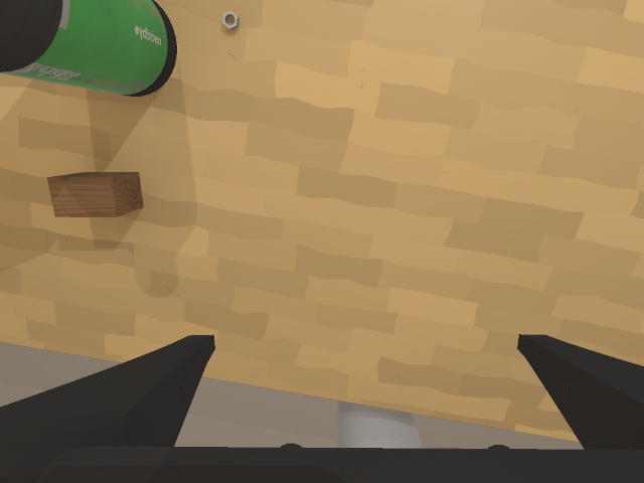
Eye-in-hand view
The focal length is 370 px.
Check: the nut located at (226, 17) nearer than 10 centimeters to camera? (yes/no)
no
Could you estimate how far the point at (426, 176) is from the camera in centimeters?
28 centimeters
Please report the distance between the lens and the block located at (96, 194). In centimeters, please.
25 centimeters
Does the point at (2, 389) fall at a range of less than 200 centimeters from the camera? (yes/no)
yes
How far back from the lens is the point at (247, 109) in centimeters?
27 centimeters
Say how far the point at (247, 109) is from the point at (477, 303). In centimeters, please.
24 centimeters
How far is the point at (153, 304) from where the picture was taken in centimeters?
32 centimeters
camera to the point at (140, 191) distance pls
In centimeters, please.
29 centimeters
